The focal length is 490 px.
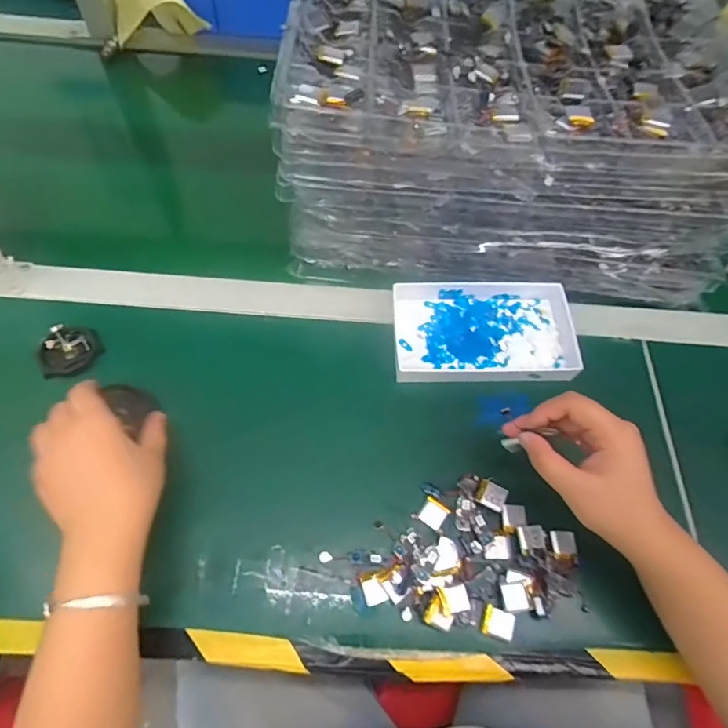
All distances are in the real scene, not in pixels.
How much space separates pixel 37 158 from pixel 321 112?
653 mm

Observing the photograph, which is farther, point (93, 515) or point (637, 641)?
point (637, 641)

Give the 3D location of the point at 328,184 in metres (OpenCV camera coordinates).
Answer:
(-0.031, -0.157, 0.428)

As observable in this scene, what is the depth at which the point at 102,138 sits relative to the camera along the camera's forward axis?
821 millimetres

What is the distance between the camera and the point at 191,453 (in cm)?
50.3

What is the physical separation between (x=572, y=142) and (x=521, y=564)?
0.347 metres

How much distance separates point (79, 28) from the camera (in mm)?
697

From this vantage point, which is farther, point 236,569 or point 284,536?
point 284,536

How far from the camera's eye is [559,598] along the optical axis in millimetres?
387

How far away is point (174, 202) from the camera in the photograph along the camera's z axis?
0.905 m

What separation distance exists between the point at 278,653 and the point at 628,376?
42.0 centimetres

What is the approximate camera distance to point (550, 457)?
355 millimetres

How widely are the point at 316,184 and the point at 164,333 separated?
0.698 feet

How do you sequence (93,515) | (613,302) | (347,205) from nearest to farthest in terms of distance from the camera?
(93,515) → (347,205) → (613,302)

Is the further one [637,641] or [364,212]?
[364,212]

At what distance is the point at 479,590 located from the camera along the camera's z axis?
37.9 cm

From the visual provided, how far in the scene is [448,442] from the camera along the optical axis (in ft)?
1.519

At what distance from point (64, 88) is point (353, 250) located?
605mm

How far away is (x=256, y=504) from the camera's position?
1.667 feet

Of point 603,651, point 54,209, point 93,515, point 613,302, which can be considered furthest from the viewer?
point 54,209

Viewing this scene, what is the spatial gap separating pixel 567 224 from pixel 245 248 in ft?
2.126

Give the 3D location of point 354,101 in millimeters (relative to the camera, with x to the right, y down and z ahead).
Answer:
(-7, -212, 395)

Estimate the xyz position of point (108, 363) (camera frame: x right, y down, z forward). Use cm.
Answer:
(-24.8, 0.0, 47.6)
